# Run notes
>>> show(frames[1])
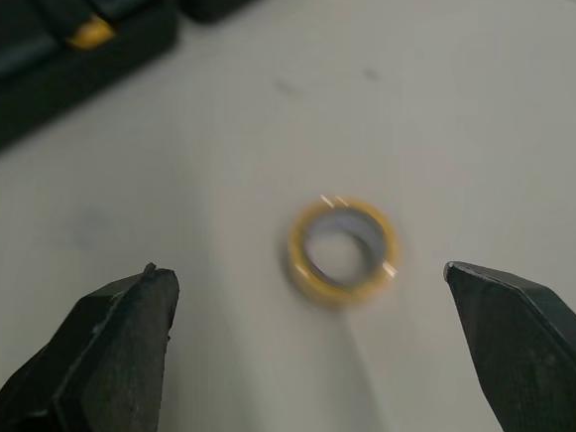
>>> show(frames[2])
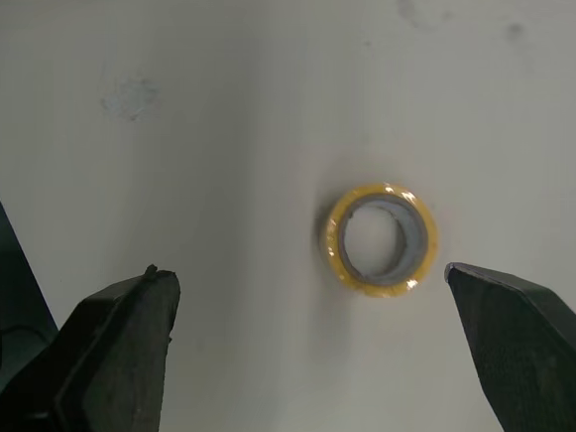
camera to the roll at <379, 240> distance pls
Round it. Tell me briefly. Around 16 centimetres.
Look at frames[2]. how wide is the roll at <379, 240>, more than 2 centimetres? yep
